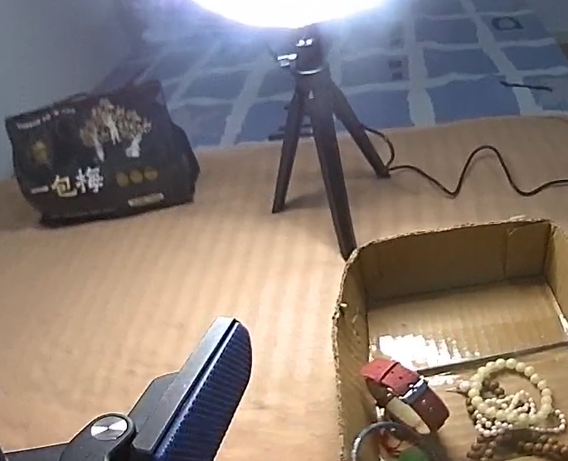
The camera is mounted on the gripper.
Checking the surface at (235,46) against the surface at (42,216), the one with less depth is the surface at (42,216).
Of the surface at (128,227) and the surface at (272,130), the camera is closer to the surface at (128,227).
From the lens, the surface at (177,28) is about 1.184 m away.
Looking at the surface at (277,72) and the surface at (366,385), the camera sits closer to the surface at (366,385).
